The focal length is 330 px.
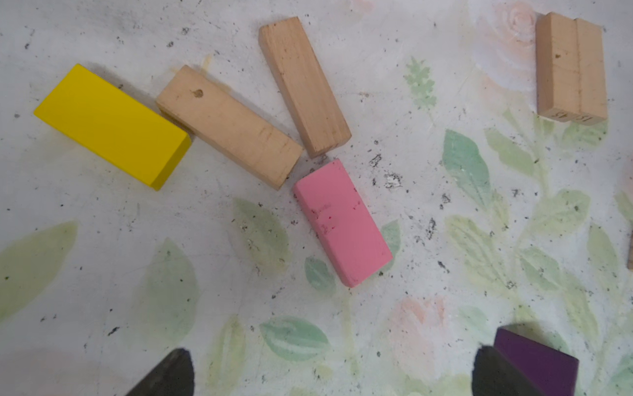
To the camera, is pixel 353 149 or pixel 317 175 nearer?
pixel 317 175

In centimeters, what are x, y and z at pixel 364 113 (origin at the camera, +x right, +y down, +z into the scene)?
(3.1, -5.1, 20.9)

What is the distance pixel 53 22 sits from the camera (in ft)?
0.593

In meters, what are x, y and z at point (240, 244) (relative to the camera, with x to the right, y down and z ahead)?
(-0.040, 0.022, 0.184)

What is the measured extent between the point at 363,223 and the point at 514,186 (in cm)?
12.0

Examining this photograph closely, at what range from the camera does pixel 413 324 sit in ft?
0.643

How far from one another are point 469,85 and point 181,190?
20.0 cm

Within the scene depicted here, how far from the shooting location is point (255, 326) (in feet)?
0.588

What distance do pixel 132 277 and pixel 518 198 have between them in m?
0.237

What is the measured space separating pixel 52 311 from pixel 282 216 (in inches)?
4.40

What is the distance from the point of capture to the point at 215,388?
0.563ft

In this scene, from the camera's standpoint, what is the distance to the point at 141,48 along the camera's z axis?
0.188 metres

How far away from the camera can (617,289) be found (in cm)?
22.8

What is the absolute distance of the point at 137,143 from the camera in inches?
6.56

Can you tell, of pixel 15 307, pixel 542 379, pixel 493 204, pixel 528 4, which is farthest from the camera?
pixel 528 4

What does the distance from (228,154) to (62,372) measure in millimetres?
117

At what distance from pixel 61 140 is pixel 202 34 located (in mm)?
90

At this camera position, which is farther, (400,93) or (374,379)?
(400,93)

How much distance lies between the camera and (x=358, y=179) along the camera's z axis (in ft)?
0.663

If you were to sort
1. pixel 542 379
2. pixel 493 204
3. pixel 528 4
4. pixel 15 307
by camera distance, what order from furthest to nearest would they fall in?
pixel 528 4, pixel 493 204, pixel 542 379, pixel 15 307

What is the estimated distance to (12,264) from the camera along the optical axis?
16.3 cm

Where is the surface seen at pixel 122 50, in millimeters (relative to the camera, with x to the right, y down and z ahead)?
(-106, -76, 186)
